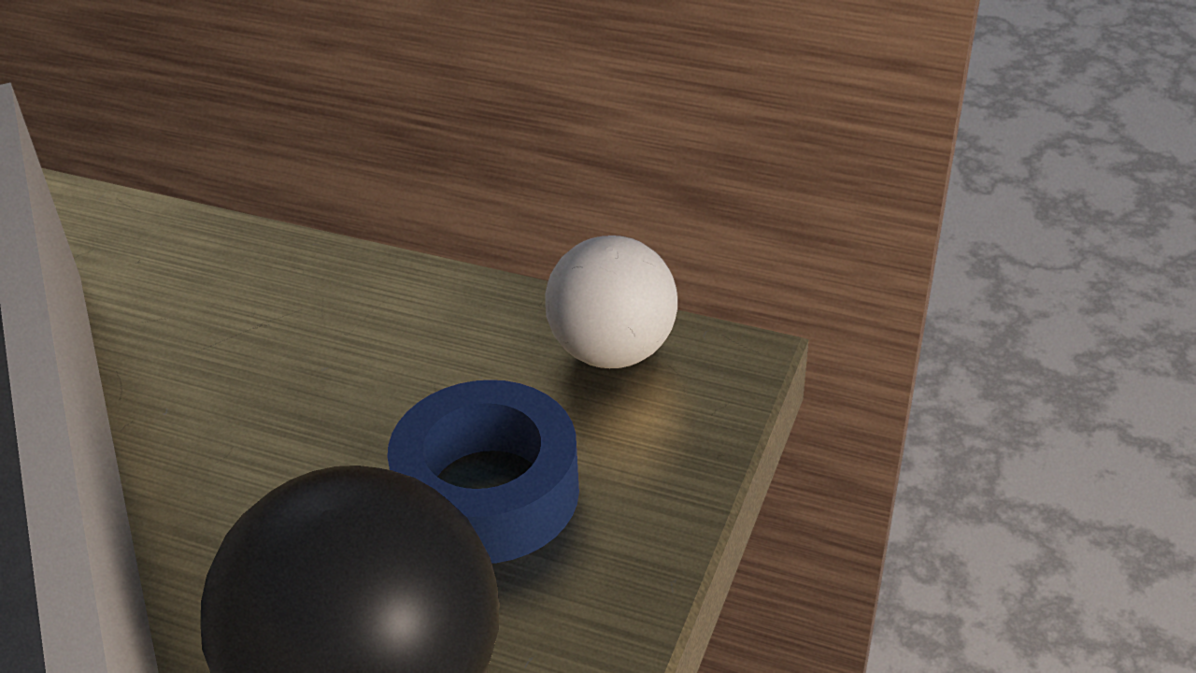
What is the distance between the camera and the ball at x=611, y=301? No need to be exact.
About 394 mm
Compute the depth of the surface at x=351, y=589 in camera coordinates. No need to be exact.
About 282 mm
From this vantage point, how far off is the surface at x=303, y=463? No need to be exact.
About 395 mm
Give the depth of the surface at x=564, y=285 relative to the camera. No need to be exact.
About 400 mm
Find the depth of the surface at x=107, y=290. No need to be exact.
About 457 mm
please estimate depth for the surface at x=586, y=404
No need to be exact.
About 410 mm
What's the distance to the surface at x=533, y=453 from the camera position? No need to be exact.
About 388 mm
